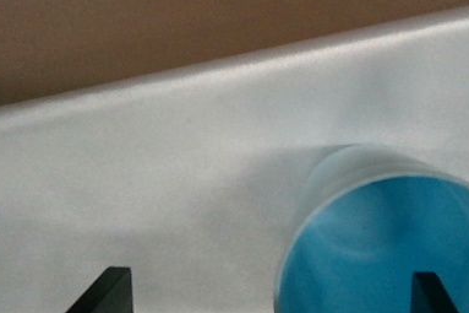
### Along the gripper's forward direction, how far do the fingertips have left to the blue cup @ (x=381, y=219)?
48 millimeters

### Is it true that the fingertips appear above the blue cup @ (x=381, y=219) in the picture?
no

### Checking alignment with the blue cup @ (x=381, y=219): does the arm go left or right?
right

